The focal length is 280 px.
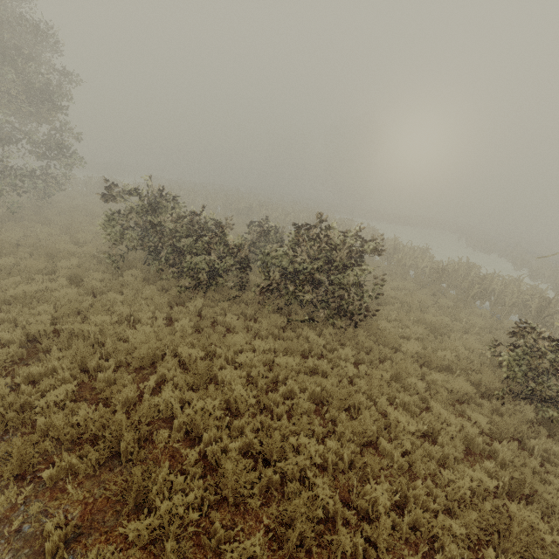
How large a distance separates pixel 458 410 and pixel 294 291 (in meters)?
5.13

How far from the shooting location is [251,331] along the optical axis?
8547mm

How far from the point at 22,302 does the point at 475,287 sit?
1758 cm

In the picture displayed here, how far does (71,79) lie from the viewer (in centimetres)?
1520

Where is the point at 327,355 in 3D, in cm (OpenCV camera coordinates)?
(134, 216, 789)

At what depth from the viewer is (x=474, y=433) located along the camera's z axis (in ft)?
19.1

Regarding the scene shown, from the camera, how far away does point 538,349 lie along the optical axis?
6762 millimetres

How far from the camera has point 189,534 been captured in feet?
12.0

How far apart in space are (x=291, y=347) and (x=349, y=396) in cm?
201

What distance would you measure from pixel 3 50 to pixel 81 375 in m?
15.8

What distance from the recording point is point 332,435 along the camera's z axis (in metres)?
5.45

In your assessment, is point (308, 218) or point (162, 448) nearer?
point (162, 448)

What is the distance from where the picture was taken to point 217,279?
31.5 ft

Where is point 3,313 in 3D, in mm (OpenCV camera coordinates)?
(-7398, 903, 7504)

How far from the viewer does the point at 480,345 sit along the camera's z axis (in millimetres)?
9711

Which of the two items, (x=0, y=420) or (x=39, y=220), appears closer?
(x=0, y=420)

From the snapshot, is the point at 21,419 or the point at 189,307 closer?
the point at 21,419

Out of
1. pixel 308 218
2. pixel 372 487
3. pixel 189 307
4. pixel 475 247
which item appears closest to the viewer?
pixel 372 487

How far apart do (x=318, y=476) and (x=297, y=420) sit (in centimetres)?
108

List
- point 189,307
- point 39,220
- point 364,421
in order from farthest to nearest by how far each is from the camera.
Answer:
point 39,220
point 189,307
point 364,421

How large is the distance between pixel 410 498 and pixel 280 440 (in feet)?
7.52
